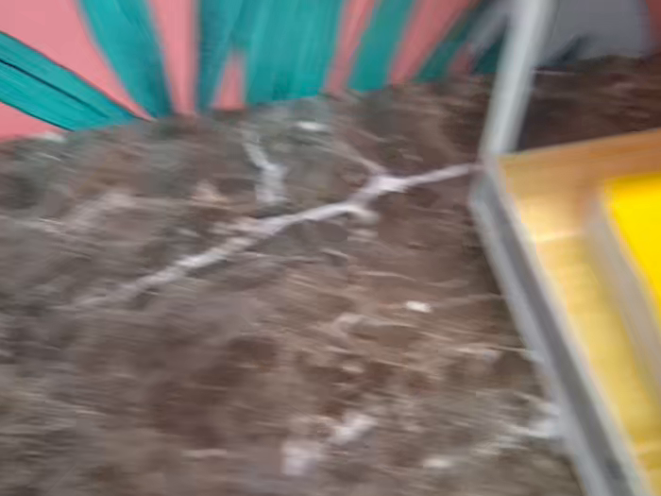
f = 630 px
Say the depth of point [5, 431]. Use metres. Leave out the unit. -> 0.287
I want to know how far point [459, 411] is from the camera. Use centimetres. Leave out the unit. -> 28.6
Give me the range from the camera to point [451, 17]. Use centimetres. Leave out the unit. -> 43.4
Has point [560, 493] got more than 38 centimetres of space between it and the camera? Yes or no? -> no
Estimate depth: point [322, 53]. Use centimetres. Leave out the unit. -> 43.2
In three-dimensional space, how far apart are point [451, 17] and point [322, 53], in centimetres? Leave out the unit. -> 8.6
